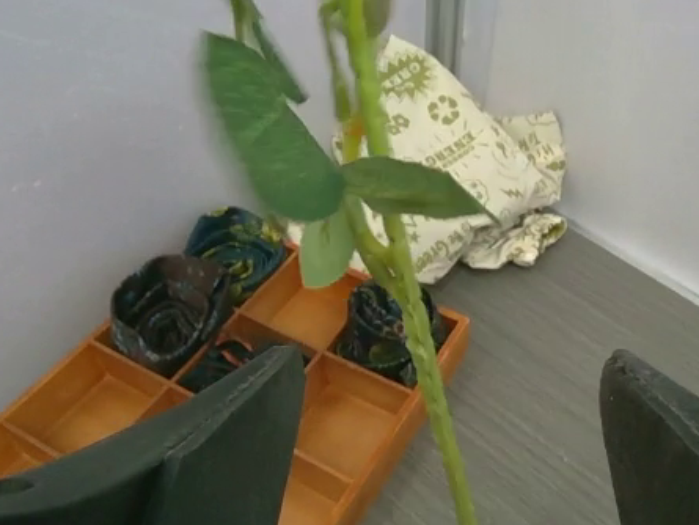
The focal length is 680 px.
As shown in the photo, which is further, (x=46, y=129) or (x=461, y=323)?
(x=461, y=323)

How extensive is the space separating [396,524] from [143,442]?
0.439 metres

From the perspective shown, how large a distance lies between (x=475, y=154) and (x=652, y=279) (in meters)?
0.219

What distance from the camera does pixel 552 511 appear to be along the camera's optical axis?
0.491m

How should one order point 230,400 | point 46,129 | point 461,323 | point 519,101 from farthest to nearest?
1. point 519,101
2. point 461,323
3. point 46,129
4. point 230,400

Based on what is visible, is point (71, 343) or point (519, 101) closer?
point (71, 343)

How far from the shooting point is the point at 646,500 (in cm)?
10.7

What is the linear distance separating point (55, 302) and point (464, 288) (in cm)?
35.2

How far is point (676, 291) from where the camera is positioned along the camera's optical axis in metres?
0.637

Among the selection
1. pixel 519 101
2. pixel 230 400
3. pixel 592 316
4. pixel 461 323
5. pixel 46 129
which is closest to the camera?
pixel 230 400

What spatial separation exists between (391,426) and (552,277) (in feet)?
0.832

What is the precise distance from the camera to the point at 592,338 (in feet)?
1.969

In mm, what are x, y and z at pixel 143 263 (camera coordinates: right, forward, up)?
(-177, 635, -1)

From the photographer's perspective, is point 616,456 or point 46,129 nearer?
point 616,456

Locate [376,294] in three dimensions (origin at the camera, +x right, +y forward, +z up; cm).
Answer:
(2.4, 55.1, -2.6)

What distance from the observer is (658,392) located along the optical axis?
105 millimetres

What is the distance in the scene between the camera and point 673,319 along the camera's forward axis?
0.609m

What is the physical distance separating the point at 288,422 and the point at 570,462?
437 millimetres

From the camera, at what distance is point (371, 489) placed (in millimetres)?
494

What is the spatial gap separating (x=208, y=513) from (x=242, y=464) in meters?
0.015

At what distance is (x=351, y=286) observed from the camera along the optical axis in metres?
0.613

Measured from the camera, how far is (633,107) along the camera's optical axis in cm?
60.2

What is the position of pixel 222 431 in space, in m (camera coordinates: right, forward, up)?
(-0.018, 0.105, -0.025)
